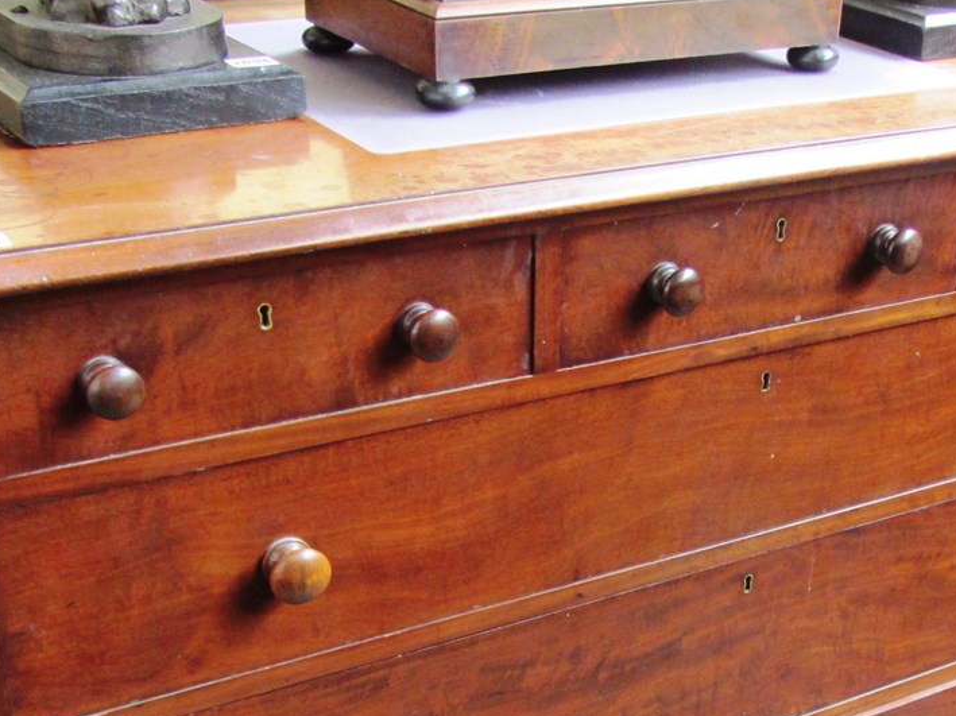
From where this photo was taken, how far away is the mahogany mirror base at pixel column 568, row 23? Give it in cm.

about 189.6 cm

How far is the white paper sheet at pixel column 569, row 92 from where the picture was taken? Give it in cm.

about 195.0 cm

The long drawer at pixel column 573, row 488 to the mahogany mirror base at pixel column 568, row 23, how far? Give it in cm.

about 36.6 cm

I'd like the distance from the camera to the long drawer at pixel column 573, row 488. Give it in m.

about 1.885 m

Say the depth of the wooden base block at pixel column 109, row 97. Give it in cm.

about 176.6 cm

